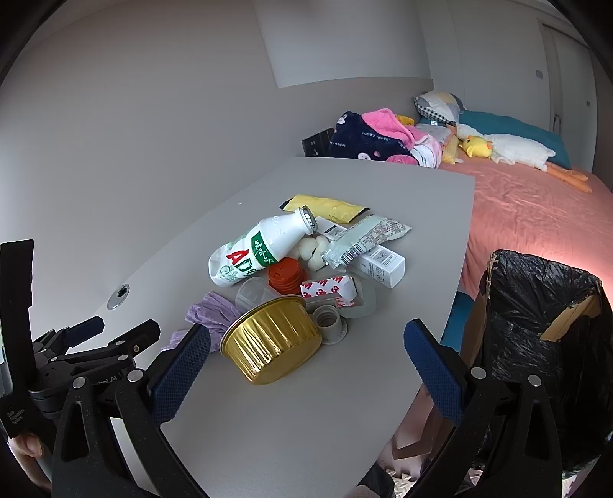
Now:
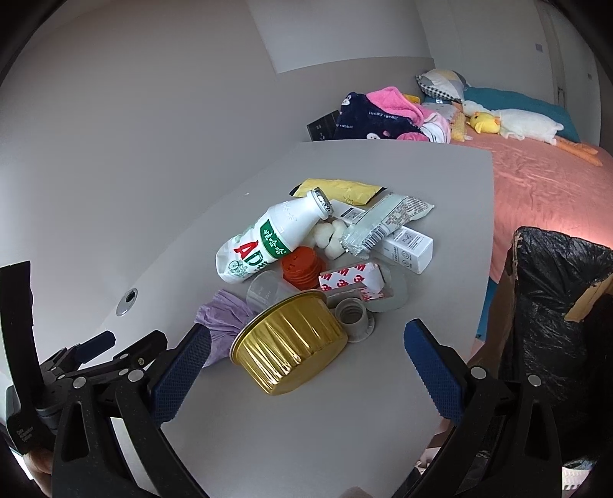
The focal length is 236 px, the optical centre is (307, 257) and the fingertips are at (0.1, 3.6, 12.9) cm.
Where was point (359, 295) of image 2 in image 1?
[334, 303]
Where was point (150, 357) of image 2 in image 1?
[145, 345]
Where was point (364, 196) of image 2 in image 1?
[347, 215]
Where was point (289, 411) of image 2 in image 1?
[269, 400]
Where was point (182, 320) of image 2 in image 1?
[174, 316]
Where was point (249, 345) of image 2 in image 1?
[238, 338]
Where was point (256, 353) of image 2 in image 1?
[243, 344]
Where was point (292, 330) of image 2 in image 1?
[275, 327]
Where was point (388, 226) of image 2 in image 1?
[365, 244]
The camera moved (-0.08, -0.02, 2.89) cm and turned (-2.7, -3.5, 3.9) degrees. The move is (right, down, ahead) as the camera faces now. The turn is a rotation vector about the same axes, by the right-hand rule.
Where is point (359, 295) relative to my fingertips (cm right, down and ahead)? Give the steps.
Match in image 1: (334, 303)
Lens distortion: small
Without the rotation = (334, 303) rotated by (2.7, 3.5, -3.9) degrees = (351, 289)
Disparity in x = 351 - 359 = -8 px, too small to triangulate
Depth ~ 16.6 cm
Right of the camera = (x - centre x) * depth / focal length = (359 - 307) * 16.6 / 236 = 3.7 cm
Down from the camera = (y - centre y) * depth / focal length = (295 - 257) * 16.6 / 236 = 2.7 cm
Offset = (right, down, depth) - fingertips = (3.7, 2.7, 16.6) - (0.1, 3.6, 12.9) = (3.6, -0.9, 3.7) cm
Would the fingertips close on that exact spot? no
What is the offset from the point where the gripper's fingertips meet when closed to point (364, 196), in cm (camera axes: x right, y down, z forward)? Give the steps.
Match in image 1: (347, 215)
Lens distortion: small
Without the rotation = (347, 215) rotated by (2.7, 3.5, -3.9) degrees = (359, 200)
Disparity in x = 359 - 364 = -5 px, too small to triangulate
Depth ~ 28.9 cm
Right of the camera ~ 7.3 cm
Down from the camera ~ -7.9 cm
Offset = (right, down, depth) - fingertips = (7.3, -7.9, 28.9) - (0.1, 3.6, 12.9) = (7.2, -11.5, 16.0) cm
Would the fingertips close on that exact spot? no
